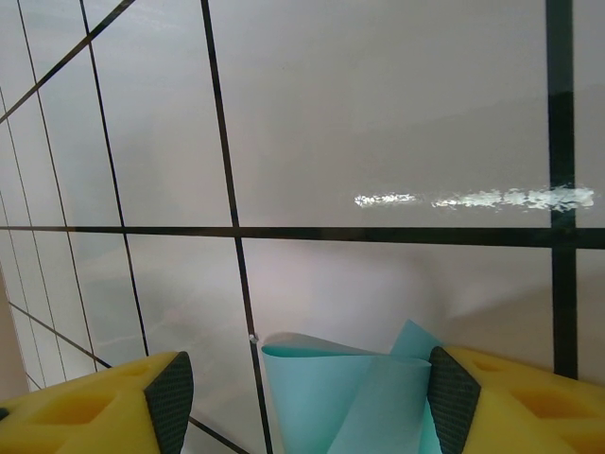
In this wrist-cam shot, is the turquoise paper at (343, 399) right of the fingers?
yes
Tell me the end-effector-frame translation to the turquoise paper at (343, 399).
1.1 cm right, 2.7 cm down, 1.3 cm forward
